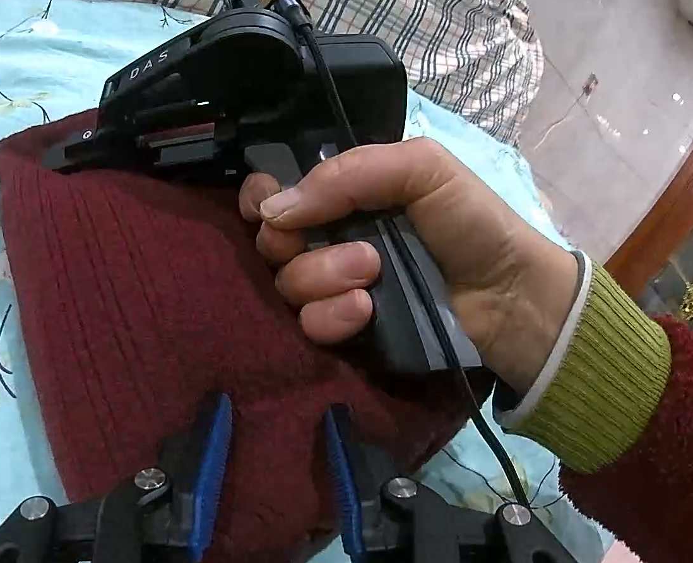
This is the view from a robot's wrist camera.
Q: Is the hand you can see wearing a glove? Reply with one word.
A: No
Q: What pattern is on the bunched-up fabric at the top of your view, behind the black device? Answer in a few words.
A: A plaid check pattern
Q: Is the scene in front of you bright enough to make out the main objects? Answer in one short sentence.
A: Yes, the scene is lit well enough to see the main objects clearly.
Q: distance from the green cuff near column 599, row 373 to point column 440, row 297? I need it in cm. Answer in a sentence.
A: Between the green cuff near column 599, row 373 and point column 440, row 297, the distance is 7.0 centimeters.
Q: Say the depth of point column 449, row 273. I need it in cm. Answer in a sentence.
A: The camera is separated from point column 449, row 273 by 13.9 centimeters.
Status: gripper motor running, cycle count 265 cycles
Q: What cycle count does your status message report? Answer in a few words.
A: 265 cycles
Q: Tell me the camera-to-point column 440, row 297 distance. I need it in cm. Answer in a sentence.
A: Point column 440, row 297 appears at a camera distance of 13.6 centimeters.
